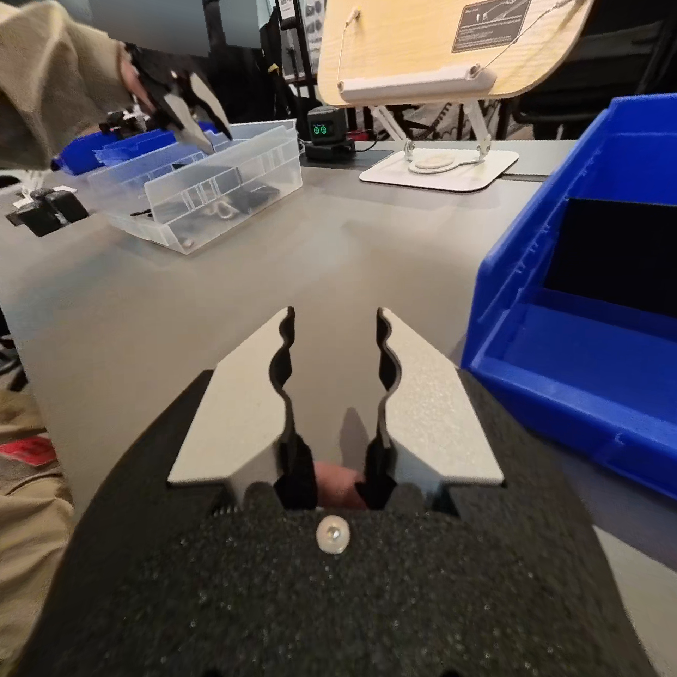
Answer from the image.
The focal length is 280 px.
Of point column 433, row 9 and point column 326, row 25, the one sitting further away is point column 326, row 25.
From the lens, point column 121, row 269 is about 43.3 cm away.
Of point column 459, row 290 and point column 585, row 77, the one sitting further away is point column 585, row 77.
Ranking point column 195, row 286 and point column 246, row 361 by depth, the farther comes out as point column 195, row 286.
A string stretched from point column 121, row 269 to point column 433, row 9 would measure 52.9 cm.
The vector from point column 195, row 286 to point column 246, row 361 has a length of 31.0 cm.
